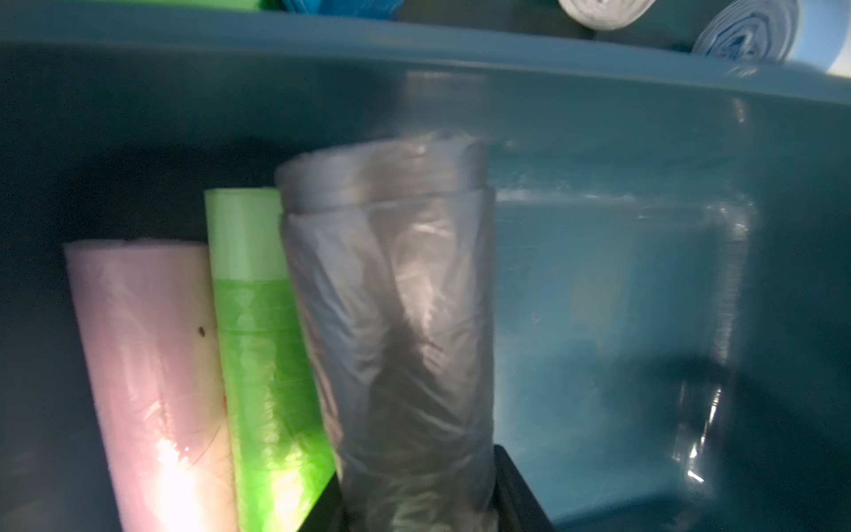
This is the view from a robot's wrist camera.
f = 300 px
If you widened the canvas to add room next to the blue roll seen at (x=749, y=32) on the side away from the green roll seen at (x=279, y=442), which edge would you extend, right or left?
Right.
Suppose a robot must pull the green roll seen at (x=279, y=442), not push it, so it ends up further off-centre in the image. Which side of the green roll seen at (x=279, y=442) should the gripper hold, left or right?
Left.
